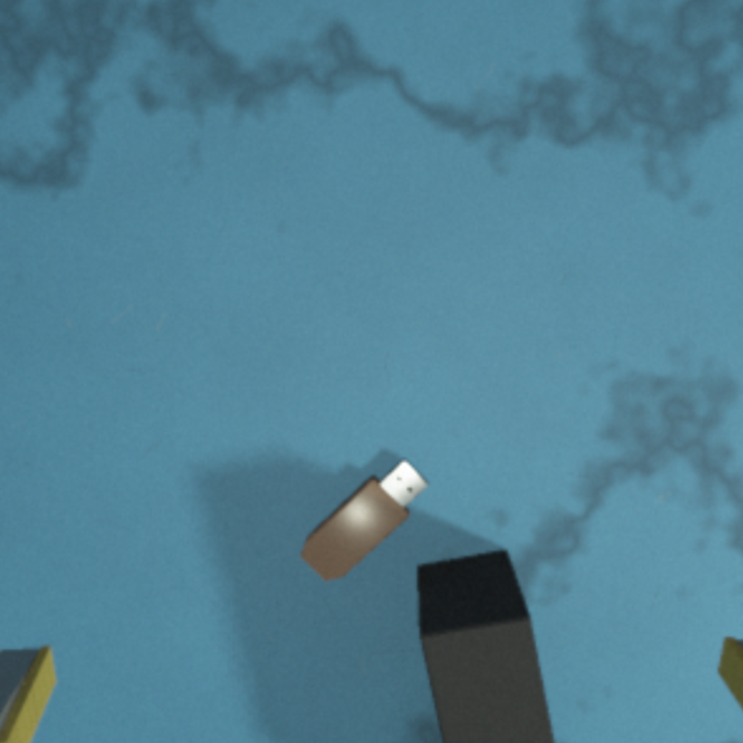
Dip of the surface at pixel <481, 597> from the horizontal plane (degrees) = 90°
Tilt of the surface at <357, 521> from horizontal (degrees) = 0°
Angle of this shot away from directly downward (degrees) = 8°
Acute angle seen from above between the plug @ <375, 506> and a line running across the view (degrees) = 45°
